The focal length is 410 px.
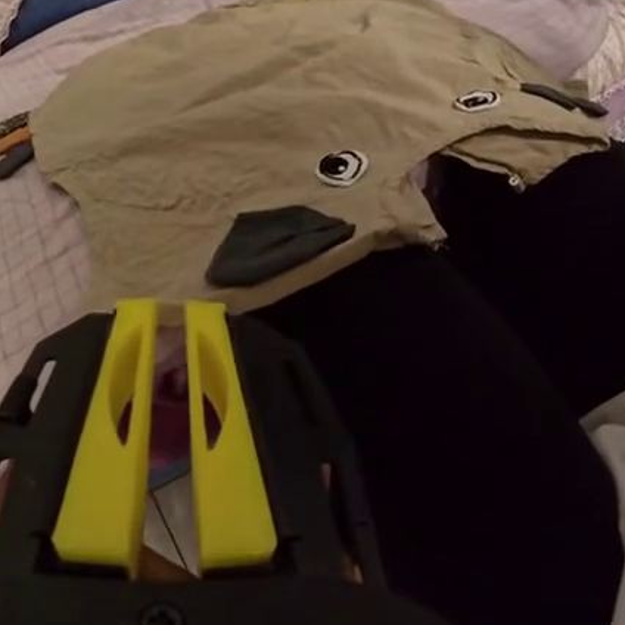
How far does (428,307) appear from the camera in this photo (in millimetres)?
290

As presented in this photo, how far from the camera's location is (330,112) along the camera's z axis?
40.0 centimetres

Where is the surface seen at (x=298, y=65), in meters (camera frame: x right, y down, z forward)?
(0.000, -0.294, 0.455)

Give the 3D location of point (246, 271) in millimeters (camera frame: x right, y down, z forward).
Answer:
(-41, -26, 260)

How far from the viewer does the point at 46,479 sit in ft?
0.196

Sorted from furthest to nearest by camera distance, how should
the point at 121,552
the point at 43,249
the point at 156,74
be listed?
1. the point at 156,74
2. the point at 43,249
3. the point at 121,552

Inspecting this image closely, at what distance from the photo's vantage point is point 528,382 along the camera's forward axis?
270mm

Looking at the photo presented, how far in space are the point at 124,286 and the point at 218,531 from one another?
0.896 ft

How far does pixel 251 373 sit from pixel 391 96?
41.5 centimetres

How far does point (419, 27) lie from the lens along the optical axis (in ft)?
1.630

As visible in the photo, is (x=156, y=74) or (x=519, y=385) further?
(x=156, y=74)

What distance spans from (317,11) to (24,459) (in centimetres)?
69.1

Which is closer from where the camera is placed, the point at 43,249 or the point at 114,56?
the point at 43,249

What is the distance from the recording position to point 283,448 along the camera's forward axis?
81 millimetres

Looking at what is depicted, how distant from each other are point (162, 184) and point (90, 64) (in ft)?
1.241

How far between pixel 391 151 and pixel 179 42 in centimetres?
40.1

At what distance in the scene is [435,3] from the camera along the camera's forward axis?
524mm

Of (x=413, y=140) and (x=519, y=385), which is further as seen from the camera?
(x=413, y=140)

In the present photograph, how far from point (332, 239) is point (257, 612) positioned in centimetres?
24.1

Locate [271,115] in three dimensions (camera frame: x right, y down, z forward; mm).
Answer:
(-32, -198, 394)

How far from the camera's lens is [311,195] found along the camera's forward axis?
0.347m

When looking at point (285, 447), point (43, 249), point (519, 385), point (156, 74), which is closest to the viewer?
point (285, 447)

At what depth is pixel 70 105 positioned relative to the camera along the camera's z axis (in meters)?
0.449
